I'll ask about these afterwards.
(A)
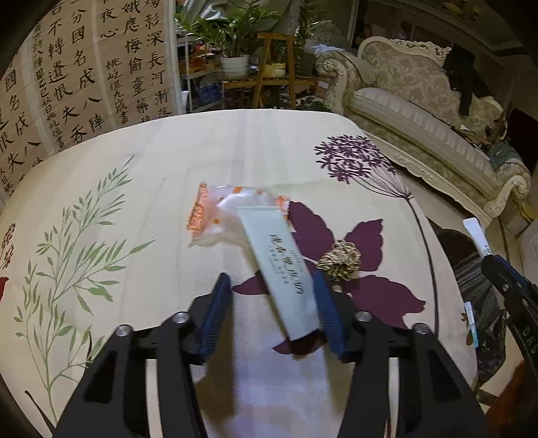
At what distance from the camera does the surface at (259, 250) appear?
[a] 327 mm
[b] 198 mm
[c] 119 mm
c
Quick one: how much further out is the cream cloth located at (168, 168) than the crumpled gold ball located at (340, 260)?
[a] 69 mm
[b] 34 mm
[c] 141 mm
a
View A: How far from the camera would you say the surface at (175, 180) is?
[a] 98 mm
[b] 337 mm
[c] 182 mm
c
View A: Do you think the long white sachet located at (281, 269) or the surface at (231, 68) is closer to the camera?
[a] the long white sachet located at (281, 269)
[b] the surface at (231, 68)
a
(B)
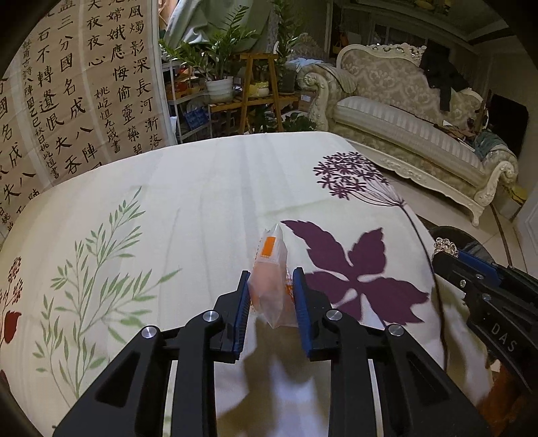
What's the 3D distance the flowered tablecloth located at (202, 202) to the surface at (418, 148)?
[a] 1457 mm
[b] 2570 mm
a
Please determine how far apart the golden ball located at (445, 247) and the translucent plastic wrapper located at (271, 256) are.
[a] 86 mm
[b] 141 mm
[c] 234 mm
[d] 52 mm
b
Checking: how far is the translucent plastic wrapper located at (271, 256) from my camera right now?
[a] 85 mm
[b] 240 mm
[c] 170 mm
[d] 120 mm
d
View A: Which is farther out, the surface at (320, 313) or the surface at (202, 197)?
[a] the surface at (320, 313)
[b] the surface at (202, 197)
b
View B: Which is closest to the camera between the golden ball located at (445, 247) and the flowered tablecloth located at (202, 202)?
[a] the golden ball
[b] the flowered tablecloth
a
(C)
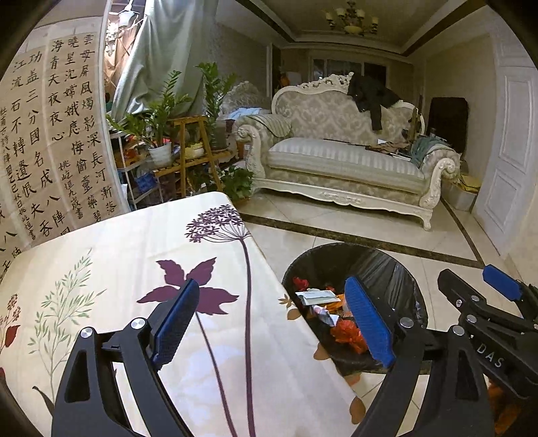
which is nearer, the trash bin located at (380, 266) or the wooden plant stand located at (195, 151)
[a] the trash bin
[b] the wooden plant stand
a
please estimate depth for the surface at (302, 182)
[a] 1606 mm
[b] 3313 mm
a
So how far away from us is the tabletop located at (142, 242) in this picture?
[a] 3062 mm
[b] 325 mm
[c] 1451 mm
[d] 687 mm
b
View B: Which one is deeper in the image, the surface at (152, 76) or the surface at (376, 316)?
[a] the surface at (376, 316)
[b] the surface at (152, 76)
b
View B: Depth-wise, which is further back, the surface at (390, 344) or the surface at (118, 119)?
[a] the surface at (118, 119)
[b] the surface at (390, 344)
a
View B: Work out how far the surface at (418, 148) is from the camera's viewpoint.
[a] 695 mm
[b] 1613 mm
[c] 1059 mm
c
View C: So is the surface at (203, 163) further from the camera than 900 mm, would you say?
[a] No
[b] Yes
b
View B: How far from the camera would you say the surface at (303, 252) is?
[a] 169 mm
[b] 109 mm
a
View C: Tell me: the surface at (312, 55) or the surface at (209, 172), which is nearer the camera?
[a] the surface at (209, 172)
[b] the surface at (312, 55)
a
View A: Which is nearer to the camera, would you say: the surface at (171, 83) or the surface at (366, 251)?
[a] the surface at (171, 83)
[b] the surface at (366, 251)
b
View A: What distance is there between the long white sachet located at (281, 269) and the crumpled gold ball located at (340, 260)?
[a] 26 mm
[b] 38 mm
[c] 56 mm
b
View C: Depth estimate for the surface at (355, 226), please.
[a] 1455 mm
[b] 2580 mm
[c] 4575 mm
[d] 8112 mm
a
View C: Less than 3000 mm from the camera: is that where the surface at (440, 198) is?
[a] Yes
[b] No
a
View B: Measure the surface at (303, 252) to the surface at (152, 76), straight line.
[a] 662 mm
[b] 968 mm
b
